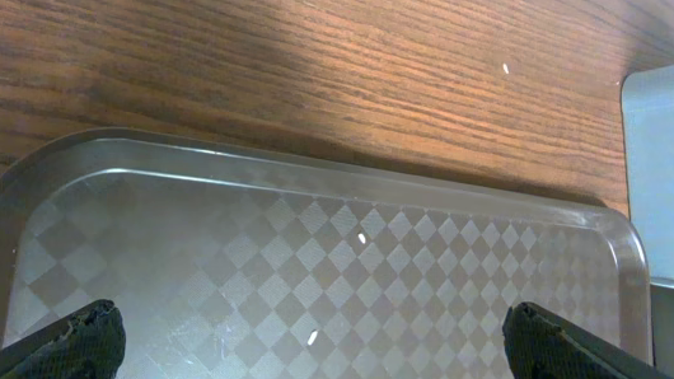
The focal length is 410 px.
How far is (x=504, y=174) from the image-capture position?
0.280 metres

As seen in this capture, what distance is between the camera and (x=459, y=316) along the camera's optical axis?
24.9 centimetres

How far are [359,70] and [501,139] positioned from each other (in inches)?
4.54

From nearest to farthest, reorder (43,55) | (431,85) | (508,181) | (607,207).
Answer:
(43,55)
(431,85)
(508,181)
(607,207)

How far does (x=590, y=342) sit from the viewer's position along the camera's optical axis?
76 mm

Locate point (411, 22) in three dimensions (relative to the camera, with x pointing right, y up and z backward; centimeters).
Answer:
(4.5, 10.1, -25.0)

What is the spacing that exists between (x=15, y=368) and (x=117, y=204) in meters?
0.111

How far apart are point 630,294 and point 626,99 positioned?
158mm

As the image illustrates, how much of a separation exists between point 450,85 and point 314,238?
13.4cm

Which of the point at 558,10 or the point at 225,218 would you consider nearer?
the point at 225,218

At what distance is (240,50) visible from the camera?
0.643 feet

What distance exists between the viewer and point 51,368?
0.072 meters

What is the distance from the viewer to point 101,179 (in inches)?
6.37

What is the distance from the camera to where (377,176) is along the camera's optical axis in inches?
8.64

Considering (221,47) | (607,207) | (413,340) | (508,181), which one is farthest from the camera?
(607,207)

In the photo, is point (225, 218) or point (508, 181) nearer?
point (225, 218)

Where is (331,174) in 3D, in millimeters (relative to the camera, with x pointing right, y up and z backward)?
(-3, 7, -206)

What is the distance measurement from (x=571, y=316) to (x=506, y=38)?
0.199 metres

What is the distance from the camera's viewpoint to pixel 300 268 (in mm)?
202

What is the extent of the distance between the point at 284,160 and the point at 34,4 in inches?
4.72

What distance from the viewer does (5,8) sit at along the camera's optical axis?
150 millimetres

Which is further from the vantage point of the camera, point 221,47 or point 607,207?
point 607,207

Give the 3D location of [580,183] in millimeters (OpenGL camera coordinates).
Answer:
(183, 4, -321)
